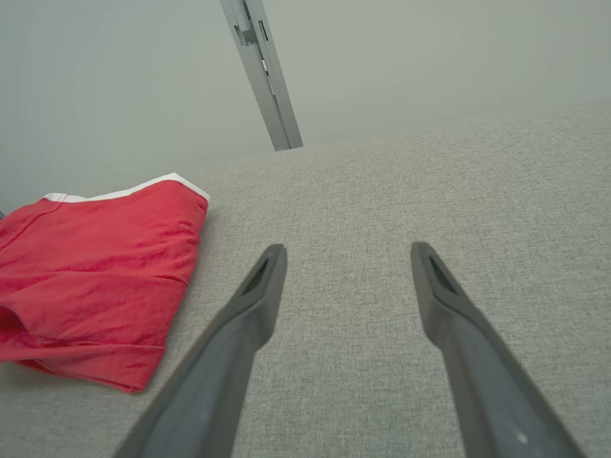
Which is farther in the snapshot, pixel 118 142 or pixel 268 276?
pixel 118 142

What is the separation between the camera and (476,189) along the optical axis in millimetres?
246

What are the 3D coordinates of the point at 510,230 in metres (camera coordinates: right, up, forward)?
(0.142, -0.001, 0.204)

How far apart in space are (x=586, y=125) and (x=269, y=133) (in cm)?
60.2

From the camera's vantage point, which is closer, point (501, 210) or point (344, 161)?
point (501, 210)

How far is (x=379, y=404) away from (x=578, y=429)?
8.6cm

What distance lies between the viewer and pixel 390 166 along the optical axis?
0.310 metres

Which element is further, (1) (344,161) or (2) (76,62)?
(2) (76,62)

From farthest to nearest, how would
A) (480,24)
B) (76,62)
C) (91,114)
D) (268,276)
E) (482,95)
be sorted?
(91,114)
(76,62)
(482,95)
(480,24)
(268,276)

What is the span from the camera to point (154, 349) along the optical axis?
197 millimetres

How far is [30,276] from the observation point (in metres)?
0.219

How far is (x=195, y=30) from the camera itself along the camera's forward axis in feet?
2.074

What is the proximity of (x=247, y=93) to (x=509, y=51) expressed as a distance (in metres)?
0.536

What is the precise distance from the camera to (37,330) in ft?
0.595

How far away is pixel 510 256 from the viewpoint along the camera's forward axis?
0.189 metres

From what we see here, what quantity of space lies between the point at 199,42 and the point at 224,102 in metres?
0.120

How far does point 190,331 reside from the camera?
0.215 m

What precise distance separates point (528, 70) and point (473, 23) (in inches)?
5.83

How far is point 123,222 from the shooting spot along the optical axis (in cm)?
25.8

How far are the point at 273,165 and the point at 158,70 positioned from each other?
1.583 feet

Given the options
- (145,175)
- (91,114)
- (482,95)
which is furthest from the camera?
(145,175)

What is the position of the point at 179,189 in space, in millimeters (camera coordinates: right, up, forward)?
(-108, 35, 283)

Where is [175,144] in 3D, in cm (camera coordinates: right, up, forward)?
(-31.7, 20.8, 80.3)
